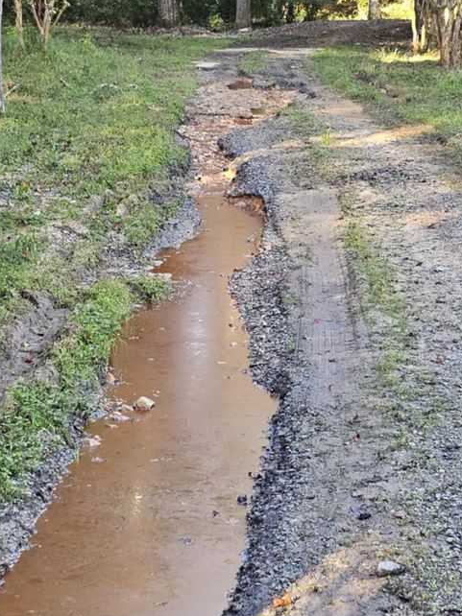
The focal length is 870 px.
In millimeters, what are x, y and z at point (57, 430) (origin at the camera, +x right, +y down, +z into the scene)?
(-1077, 758, 5354)

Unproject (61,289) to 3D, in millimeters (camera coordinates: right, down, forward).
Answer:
(-1380, -153, 7034)

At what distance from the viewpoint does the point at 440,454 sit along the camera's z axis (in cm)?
483

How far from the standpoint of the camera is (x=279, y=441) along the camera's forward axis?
17.3 ft

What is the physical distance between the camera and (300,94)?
17.2 m

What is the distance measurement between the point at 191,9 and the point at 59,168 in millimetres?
24435

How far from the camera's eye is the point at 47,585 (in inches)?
165

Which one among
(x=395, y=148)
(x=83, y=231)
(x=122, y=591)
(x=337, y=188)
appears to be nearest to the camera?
(x=122, y=591)

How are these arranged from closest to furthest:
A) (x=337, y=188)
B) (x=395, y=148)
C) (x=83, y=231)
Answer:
(x=83, y=231)
(x=337, y=188)
(x=395, y=148)

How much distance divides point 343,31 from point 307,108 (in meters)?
14.0

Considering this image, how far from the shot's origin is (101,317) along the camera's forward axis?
685 cm

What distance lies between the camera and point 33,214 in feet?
27.2

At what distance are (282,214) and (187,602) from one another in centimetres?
603

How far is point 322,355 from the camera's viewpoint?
619cm

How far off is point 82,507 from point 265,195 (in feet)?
20.3

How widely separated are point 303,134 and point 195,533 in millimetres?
9527

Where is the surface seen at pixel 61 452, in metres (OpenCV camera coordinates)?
(-1.02, 0.87, 5.23)

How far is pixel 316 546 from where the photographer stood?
417 cm

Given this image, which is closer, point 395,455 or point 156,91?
point 395,455

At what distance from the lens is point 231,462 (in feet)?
17.2

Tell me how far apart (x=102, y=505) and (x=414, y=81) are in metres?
14.9

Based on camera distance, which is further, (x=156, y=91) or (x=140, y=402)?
(x=156, y=91)
